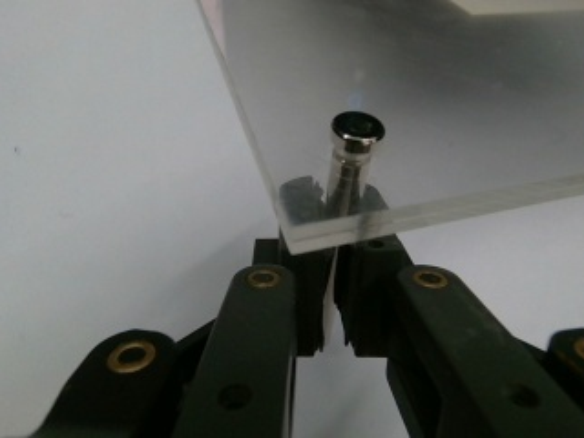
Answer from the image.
spatial distance the metal standoff post seen at column 351, row 168 to the spot at pixel column 552, row 99 ... 0.16 metres
farther from viewpoint the spot at pixel column 344, row 194 vs the spot at pixel column 59, row 322 ... The spot at pixel column 59, row 322
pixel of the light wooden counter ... Light wooden counter not found
